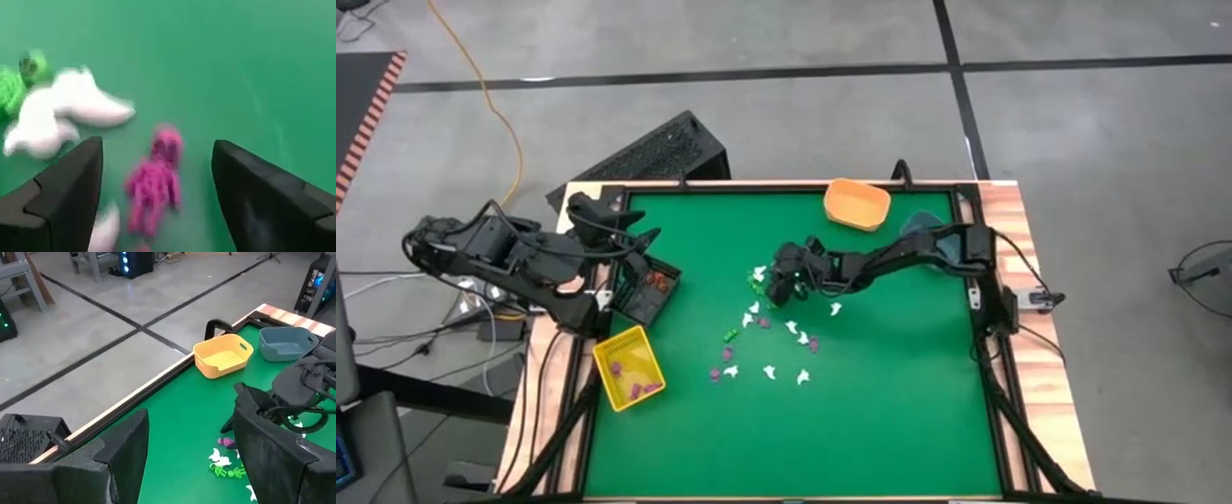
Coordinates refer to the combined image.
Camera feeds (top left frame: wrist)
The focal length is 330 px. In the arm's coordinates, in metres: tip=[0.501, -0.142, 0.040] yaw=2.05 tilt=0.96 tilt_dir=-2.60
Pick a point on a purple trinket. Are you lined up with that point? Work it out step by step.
Purple trinket: at (154, 178)
Spot straight below the gripper: (158, 170)
Gap right in the picture ≈ -0.001 m
Gap up in the picture ≈ -0.003 m
Picture right, in the arm's axes = (cos(yaw), sin(yaw)) = (cos(2.05), sin(2.05)) = (-0.461, 0.887)
Picture up, in the arm's axes = (-sin(yaw), cos(yaw)) = (-0.887, -0.461)
Move = gap right × picture right + gap up × picture up = -0.001 × (-0.461, 0.887) + (-0.003) × (-0.887, -0.461) = (0.003, 0.000) m
New position = tip + move = (0.501, -0.142) + (0.003, 0.000) = (0.504, -0.142) m
Length of the move = √(0.003² + 0.000²) = 0.003 m
Lined up (within 0.02 m)? 0.003 < 0.02, so yes
